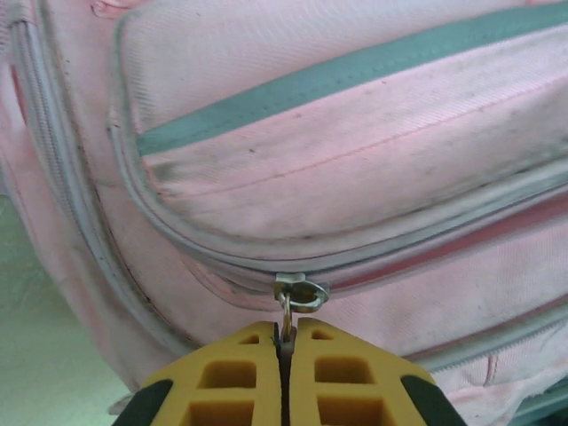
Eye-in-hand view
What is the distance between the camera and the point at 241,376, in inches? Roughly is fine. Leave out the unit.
3
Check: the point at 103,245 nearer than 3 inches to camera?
no
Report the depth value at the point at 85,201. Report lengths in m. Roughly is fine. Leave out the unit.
0.13
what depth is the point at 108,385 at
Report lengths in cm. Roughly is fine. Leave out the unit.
19
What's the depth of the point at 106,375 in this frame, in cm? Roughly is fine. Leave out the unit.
19
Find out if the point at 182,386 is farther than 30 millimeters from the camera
yes
